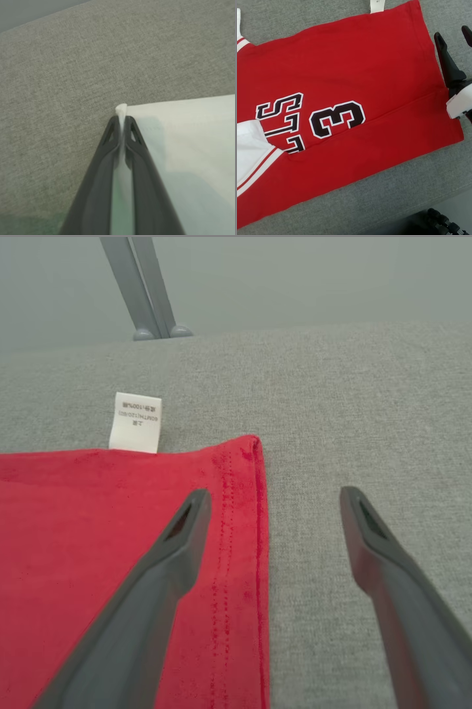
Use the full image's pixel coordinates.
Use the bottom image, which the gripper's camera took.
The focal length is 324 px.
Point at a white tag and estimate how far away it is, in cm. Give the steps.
Pixel: (136, 422)
Endpoints: (132, 450), (140, 395)
Size in pixels = sqrt((140 - 132)**2 + (450 - 395)**2) = 56 px
Actual size ~ 3.2 cm
Depth = focal length * actual size / size in pixels = 324 * 3.2 / 56 = 18.5 cm
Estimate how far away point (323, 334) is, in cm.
27.6
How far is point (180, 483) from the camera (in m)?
0.171
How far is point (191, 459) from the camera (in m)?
0.181
